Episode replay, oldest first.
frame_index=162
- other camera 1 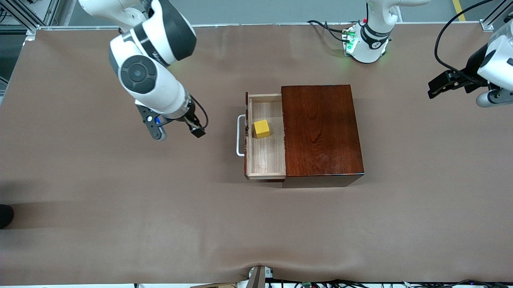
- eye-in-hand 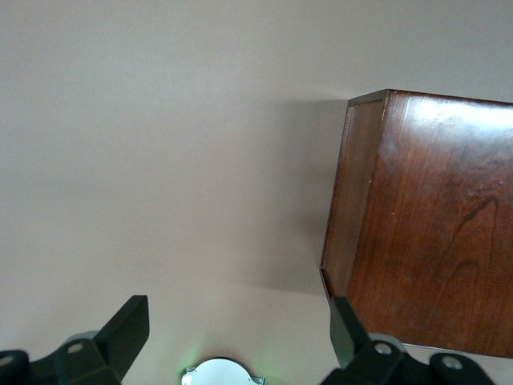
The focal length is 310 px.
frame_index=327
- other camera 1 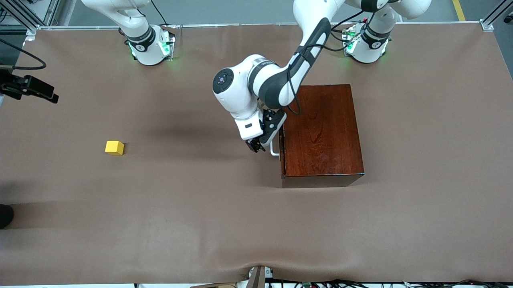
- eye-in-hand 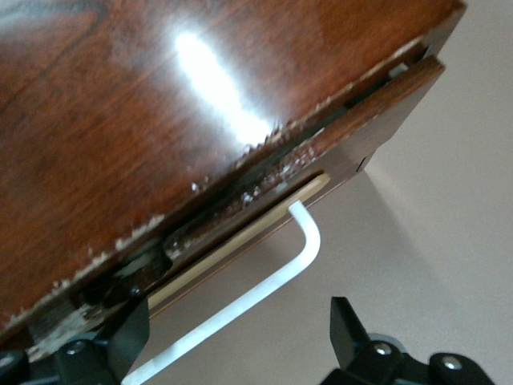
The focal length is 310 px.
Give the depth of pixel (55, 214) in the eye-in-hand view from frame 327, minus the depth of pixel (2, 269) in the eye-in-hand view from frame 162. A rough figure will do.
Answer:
-0.57 m
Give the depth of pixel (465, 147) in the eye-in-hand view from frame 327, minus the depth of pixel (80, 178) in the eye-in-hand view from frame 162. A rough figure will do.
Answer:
-0.32 m
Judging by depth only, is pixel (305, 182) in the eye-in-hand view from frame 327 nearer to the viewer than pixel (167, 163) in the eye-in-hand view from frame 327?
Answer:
no
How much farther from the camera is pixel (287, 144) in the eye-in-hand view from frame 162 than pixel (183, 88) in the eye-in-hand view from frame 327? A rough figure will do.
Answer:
0.47 m
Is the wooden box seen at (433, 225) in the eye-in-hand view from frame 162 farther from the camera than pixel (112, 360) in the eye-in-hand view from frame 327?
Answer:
yes
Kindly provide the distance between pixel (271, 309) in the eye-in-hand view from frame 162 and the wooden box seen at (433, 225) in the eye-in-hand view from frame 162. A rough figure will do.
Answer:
0.40 m
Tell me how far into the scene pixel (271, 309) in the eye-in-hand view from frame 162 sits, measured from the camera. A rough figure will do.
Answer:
0.68 m
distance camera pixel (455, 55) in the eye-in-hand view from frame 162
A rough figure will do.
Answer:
0.55 m
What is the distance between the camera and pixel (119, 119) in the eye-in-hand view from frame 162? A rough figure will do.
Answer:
0.60 m
